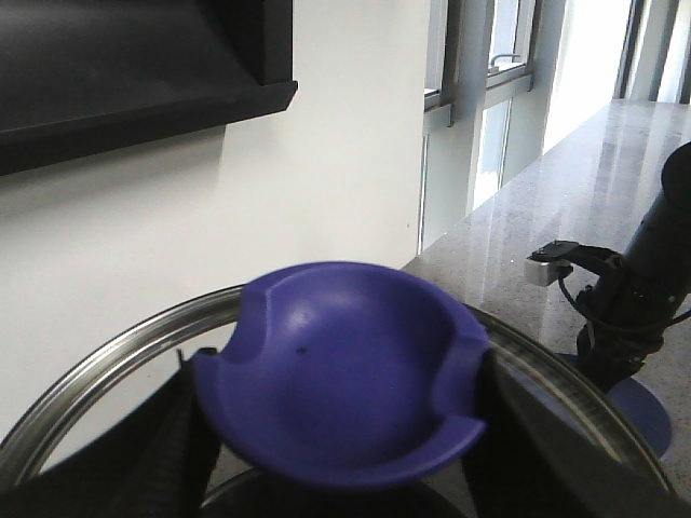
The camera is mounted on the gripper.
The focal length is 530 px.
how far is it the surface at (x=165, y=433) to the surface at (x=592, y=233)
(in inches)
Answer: 37.9 inches.
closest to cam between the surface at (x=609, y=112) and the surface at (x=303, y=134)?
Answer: The surface at (x=303, y=134).
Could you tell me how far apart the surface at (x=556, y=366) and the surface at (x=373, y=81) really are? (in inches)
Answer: 20.2 inches.
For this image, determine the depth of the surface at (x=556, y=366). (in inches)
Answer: 6.7 inches.
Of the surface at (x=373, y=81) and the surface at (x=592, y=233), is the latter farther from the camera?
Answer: Yes.
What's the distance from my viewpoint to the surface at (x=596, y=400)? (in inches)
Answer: 6.4 inches.
